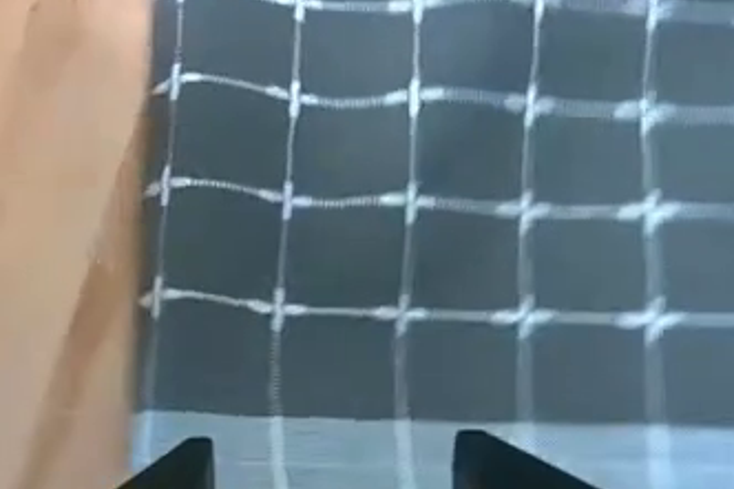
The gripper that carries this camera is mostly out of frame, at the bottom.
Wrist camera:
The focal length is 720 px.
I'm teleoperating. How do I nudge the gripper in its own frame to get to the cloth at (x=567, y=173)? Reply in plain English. In the end effector's own frame, reaching the cloth at (x=567, y=173) takes a move of 72 mm right, 32 mm up and 114 mm forward.
